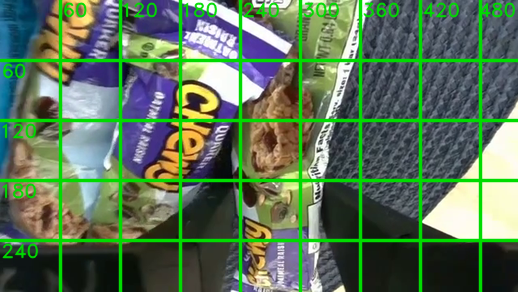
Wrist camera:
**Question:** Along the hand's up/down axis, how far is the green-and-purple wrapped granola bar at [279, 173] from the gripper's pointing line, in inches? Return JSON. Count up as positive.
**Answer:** {"up_in": 0.7}

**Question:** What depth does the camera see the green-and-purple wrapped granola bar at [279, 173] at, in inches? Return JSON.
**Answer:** {"answer_in": 3.2}

